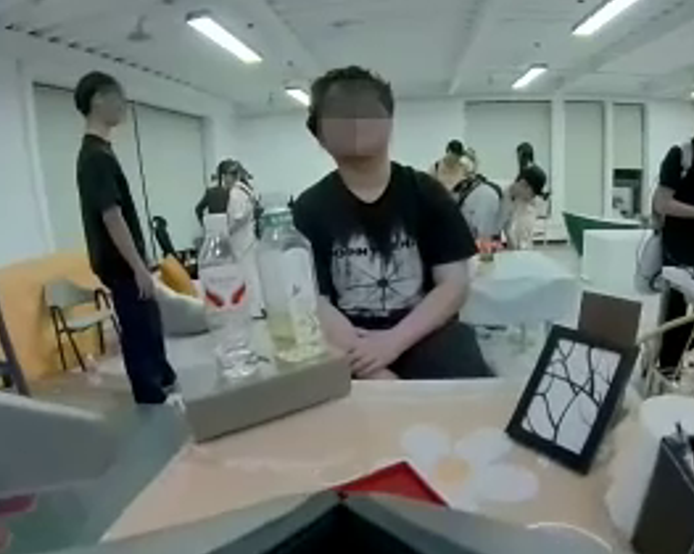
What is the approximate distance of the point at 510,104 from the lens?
192.05 inches

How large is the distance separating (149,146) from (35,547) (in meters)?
4.073

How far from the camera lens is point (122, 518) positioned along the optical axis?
34.5 cm

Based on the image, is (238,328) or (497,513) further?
(238,328)

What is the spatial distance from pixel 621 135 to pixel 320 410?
6.045m

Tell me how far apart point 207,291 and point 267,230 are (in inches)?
4.70

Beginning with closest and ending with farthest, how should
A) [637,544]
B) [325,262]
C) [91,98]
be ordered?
[637,544] < [325,262] < [91,98]

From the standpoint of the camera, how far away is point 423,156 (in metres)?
5.079

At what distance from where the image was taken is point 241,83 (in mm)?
4744

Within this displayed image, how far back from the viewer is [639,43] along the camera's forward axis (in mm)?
3401

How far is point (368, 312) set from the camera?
1.002 meters

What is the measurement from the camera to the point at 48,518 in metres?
1.115

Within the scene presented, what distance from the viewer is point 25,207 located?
2.631m

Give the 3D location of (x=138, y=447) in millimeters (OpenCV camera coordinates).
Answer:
(-926, 748, 1564)

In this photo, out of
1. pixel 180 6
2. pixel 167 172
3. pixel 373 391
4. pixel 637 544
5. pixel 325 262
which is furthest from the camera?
pixel 167 172

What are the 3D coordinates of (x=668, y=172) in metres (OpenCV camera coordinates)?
(1.702, -0.567, 1.744)

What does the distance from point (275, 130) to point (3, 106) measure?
310.2 centimetres

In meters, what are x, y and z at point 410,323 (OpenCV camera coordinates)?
(0.154, 0.113, 0.956)

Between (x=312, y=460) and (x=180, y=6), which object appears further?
(x=180, y=6)

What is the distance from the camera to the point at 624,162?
4747 mm

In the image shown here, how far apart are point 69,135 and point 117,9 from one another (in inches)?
48.86

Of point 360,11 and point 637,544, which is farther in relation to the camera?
point 360,11

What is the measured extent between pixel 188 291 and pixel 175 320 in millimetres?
290
